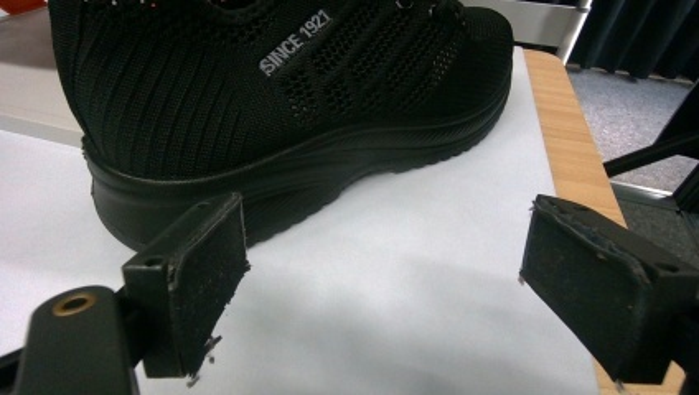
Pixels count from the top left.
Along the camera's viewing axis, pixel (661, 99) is 1664mm out.
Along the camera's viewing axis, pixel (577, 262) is 80mm out.
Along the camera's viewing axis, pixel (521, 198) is 193mm out.
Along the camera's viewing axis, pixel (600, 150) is 1324mm out.
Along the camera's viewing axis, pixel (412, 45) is 182mm out.
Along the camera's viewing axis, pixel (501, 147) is 228mm out.
